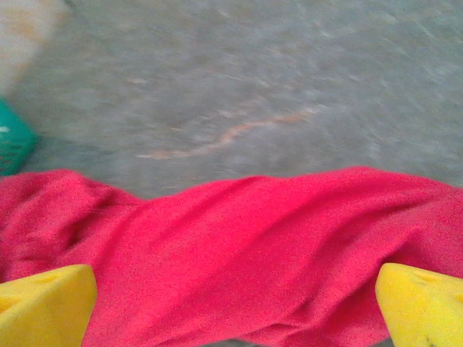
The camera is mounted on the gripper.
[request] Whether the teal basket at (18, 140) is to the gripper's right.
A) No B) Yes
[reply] A)
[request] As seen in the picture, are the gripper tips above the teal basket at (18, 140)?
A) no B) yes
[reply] A)
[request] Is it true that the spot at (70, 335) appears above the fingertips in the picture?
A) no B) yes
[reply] A)
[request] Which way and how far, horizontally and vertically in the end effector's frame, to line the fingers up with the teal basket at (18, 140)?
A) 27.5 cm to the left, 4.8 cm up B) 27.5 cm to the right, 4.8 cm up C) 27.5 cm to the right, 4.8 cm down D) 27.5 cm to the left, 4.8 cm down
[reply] D)
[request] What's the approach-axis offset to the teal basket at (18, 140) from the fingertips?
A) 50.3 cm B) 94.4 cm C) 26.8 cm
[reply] C)
